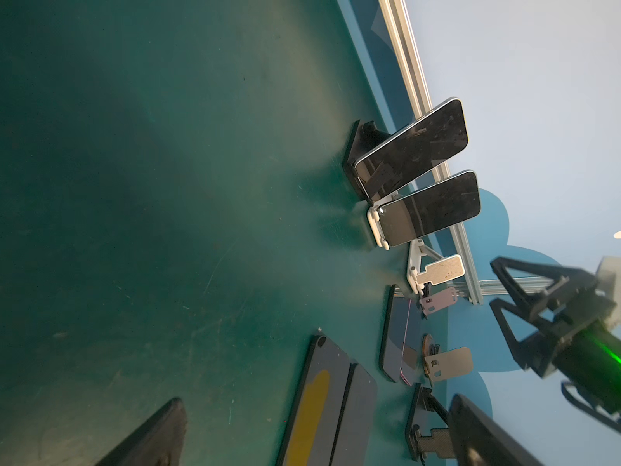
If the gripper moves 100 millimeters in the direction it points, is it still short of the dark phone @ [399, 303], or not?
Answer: yes
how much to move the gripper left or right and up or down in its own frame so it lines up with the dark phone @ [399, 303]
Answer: right 149 millimeters, down 197 millimeters
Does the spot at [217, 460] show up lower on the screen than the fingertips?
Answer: yes
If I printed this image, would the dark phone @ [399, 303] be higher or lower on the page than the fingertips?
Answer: higher
